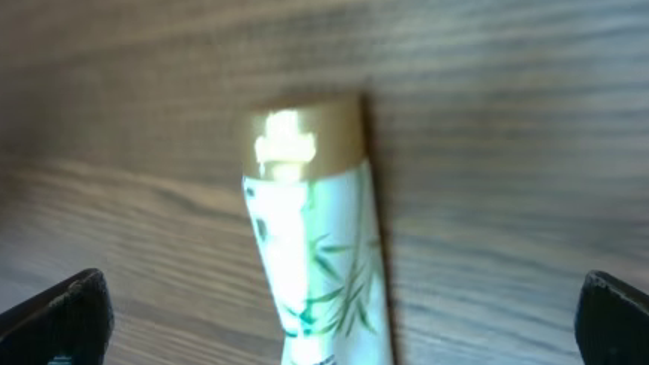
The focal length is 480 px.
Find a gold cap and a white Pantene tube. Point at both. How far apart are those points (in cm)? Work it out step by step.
Gold cap: pixel (301, 136), depth: about 17.1 cm
White Pantene tube: pixel (307, 175), depth: about 17.2 cm
Offset in the image plane: about 1.4 cm
Depth offset = 17.2 - 17.1 = 0.1 cm
Distance = sqrt(offset in the image plane^2 + depth offset^2) = sqrt(1.4^2 + 0.1^2) = 1.4 cm
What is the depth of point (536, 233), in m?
0.189
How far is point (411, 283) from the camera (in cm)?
20.9
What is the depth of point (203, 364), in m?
0.256
